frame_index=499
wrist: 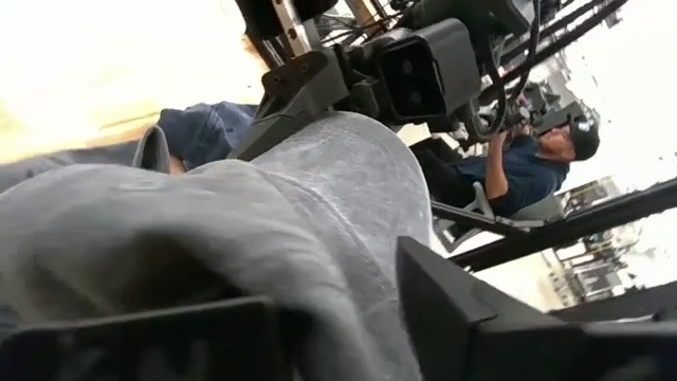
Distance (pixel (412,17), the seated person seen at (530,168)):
1739 millimetres
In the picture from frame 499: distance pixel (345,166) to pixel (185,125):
319 millimetres
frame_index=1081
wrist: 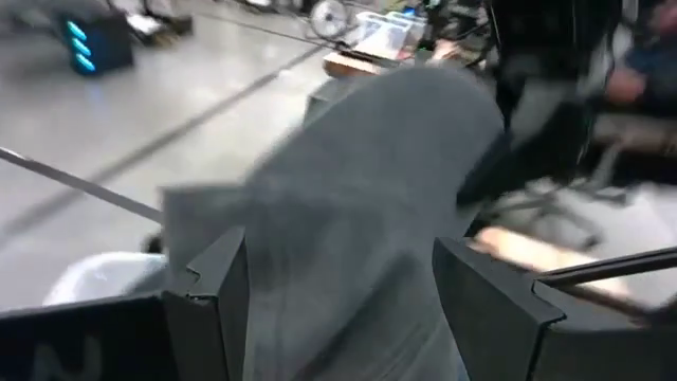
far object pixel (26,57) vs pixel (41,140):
pixel (26,57)
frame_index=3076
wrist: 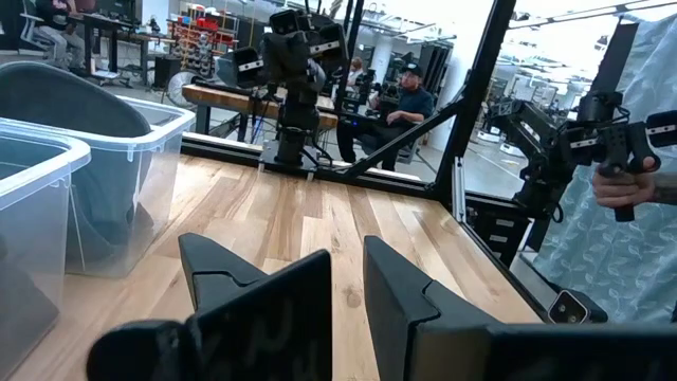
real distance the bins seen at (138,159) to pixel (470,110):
664 millimetres
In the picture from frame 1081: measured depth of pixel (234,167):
2279 millimetres
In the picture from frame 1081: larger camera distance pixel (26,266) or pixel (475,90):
pixel (26,266)
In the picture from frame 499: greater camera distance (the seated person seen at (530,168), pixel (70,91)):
the seated person seen at (530,168)
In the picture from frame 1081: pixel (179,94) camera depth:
2994 millimetres
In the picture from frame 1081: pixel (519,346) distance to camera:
67 millimetres
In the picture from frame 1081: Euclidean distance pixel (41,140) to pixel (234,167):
1230 millimetres
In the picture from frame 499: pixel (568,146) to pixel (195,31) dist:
1655 millimetres
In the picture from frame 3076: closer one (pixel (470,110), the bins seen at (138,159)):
the bins seen at (138,159)
